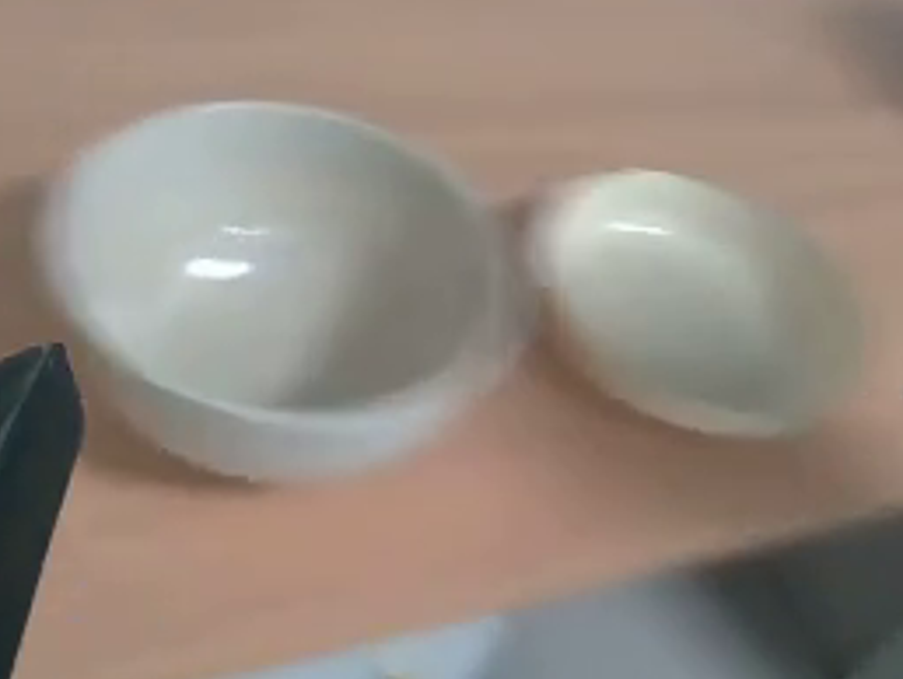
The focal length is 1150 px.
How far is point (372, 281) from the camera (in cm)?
38.9
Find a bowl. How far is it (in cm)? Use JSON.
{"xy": [698, 295], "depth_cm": 48.1}
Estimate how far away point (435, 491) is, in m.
0.37
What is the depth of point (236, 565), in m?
0.33
